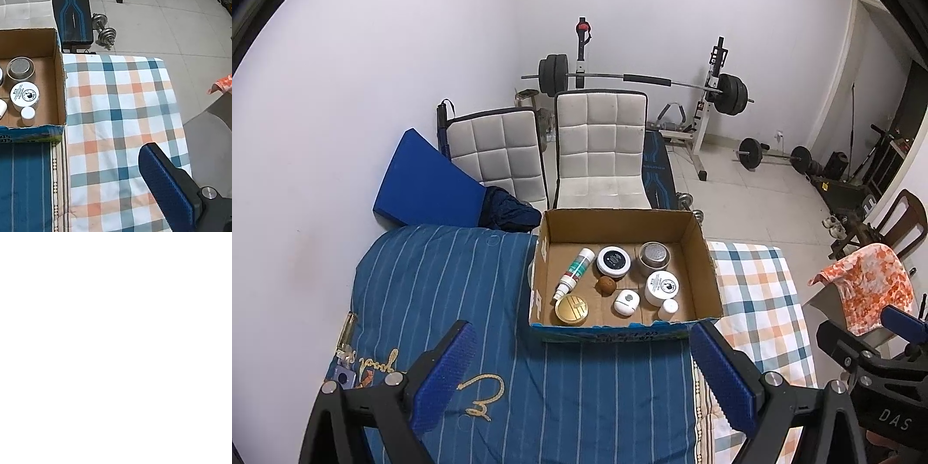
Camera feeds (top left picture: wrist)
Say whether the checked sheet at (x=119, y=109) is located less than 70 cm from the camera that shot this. yep
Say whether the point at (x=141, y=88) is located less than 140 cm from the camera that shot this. yep
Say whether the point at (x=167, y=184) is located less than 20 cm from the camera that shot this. yep
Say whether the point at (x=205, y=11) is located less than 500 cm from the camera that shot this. yep
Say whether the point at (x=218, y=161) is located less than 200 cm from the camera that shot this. yep
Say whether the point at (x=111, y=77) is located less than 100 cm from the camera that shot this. yep
